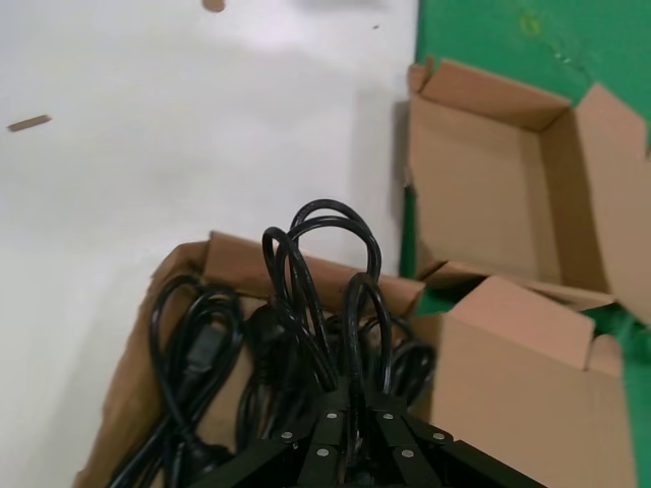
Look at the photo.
### Give me the range from the camera to the spot at 115,95. I need it in inches. No need to be exact. Reply in plain English.
Maybe 15 in.

### Please report the distance between the lens and the spot at 496,140. I need it in inches. No need to be exact. Reply in plain English.
Depth: 19 in.

### Which is farther from the spot the photo was taken from, the spot at 466,106 or the spot at 206,108? Reply in plain English.
It would be the spot at 466,106.

### From this vantage point, how far off is the spot at 489,405 in inches? No need to be exact. Reply in plain English.
Around 14 in.

### Estimate, in the real 3D scene, the distance from the spot at 496,140 to the spot at 206,108. I need it in inches. No need to be exact. Reply in plain English.
Best guess: 13 in.

### Say the depth of the spot at 42,459. I need it in inches. No need to be exact. Reply in plain English.
11 in from the camera.

